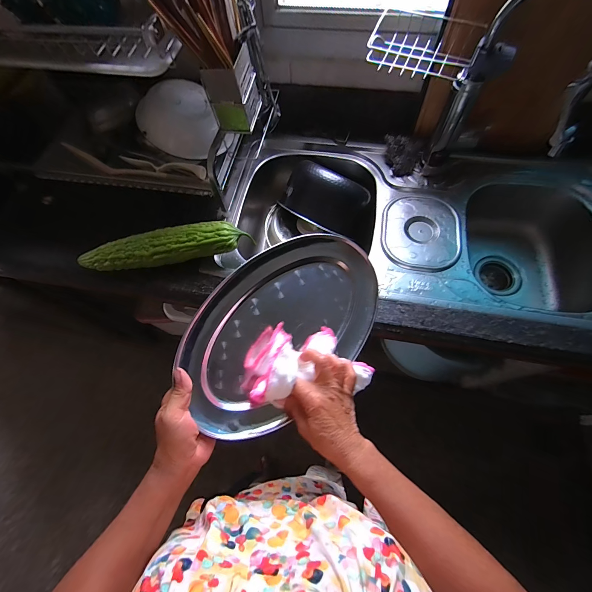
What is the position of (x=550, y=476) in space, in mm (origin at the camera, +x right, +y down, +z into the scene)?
(923, 656, 1075)

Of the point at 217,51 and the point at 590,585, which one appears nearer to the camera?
the point at 217,51

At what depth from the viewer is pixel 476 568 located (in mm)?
274

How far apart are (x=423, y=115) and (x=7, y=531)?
189.8 cm

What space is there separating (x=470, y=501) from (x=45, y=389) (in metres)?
1.780

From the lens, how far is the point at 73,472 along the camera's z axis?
3.907 ft

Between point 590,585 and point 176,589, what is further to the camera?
point 590,585

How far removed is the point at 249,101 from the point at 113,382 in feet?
4.079

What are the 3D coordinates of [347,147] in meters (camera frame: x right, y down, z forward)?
(0.131, -0.376, 0.750)

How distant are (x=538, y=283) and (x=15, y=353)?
1.992m

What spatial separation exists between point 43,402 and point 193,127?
4.242 feet

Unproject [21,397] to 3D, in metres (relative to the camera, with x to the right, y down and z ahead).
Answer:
(-1.168, 0.432, 1.263)

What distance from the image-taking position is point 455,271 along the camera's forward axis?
1.999 feet

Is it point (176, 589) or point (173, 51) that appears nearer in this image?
point (176, 589)

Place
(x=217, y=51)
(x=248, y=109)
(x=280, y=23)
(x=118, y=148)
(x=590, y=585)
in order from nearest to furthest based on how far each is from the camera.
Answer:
1. (x=217, y=51)
2. (x=248, y=109)
3. (x=280, y=23)
4. (x=118, y=148)
5. (x=590, y=585)

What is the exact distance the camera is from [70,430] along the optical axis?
1.198 meters

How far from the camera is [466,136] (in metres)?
0.642

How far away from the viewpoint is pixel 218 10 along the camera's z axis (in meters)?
0.399

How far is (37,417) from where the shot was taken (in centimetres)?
120.7

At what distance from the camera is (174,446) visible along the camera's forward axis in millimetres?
319

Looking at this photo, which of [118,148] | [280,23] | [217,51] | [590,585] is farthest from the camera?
[590,585]

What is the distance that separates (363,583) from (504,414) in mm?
1214

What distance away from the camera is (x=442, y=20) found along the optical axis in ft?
1.727
